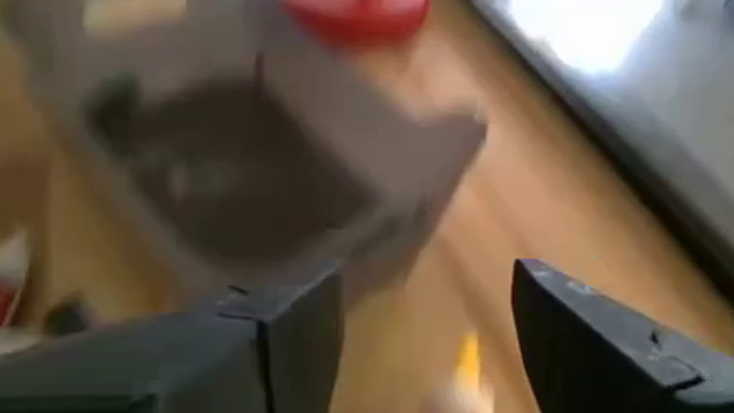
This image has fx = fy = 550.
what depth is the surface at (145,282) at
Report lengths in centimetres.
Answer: Somewhere near 24.5 cm.
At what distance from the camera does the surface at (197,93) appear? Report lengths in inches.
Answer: Depth: 13.1 in.
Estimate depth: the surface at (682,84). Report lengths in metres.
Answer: Somewhere near 2.022 m.
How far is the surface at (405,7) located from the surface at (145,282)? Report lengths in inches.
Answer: roughly 10.6 in
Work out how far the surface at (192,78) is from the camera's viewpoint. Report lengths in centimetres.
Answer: The camera is 32.5 cm from the surface at (192,78).
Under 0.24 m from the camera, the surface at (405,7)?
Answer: No.
